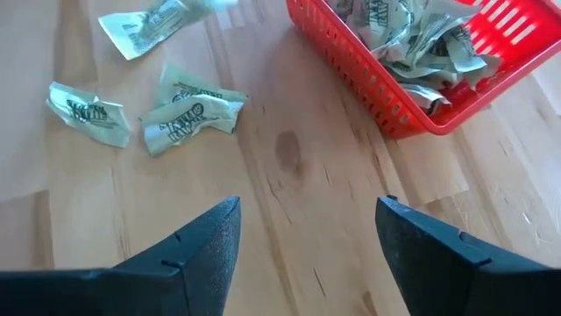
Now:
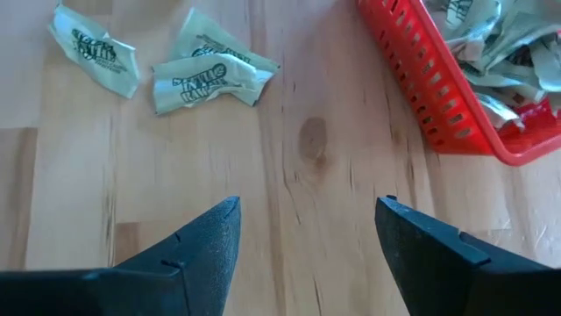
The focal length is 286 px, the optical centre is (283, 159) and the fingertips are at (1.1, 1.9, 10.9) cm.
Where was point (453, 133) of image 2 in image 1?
[398, 121]
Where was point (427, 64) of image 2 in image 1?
[364, 69]
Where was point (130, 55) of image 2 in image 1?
[119, 112]
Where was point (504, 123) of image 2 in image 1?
[431, 103]
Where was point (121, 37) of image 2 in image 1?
[108, 98]
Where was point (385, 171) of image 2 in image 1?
[354, 164]
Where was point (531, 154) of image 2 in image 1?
[453, 123]
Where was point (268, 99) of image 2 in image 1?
[244, 124]
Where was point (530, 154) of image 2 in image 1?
[453, 123]
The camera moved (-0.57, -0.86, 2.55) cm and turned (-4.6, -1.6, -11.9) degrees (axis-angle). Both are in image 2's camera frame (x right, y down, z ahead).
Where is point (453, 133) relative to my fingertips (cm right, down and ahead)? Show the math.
In image 1: (398, 121)
Lens distortion: small
With the camera's turn undone = (398, 121) rotated by (4.6, 1.6, 11.9) degrees = (417, 123)
Shift in x = 417 - 453 = -36 px
Pixels from centre = 417 - 283 = 134 px
Depth = (focal length * move right - pixels from centre * move ahead) / shift = (286 * (-0.57) - 134 * 2.55) / (-36) = (-163.02 - 341.7) / (-36) = -504.72 / (-36) = 14.0 cm
Right of the camera = (x - centre x) * depth / focal length = (453 - 283) * 14.0 / 286 = 8.3 cm
Down from the camera = (y - centre y) * depth / focal length = (133 - 159) * 14.0 / 286 = -1.3 cm
Offset = (right, down, depth) - fingertips = (8.3, -1.3, 14.0) - (1.1, 1.9, 10.9) = (7.2, -3.2, 3.1) cm
If I closed now, would that point be between the fingertips? no
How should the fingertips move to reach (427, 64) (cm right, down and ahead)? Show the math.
In image 1: (364, 69)
Lens distortion: small
With the camera's turn undone = (364, 69) rotated by (4.6, 1.6, 11.9) degrees = (395, 63)
Shift in x = 395 - 427 = -32 px
Pixels from centre = 395 - 283 = 112 px
Depth = (focal length * move right - pixels from centre * move ahead) / shift = (286 * (-0.57) - 112 * 2.55) / (-32) = (-163.02 - 285.6) / (-32) = -448.62 / (-32) = 14.0 cm
Right of the camera = (x - centre x) * depth / focal length = (427 - 283) * 14.0 / 286 = 7.0 cm
Down from the camera = (y - centre y) * depth / focal length = (64 - 159) * 14.0 / 286 = -4.7 cm
Offset = (right, down, depth) - fingertips = (7.0, -4.7, 14.0) - (1.1, 1.9, 10.9) = (5.9, -6.6, 3.1) cm
If I closed now, would that point be between the fingertips? no
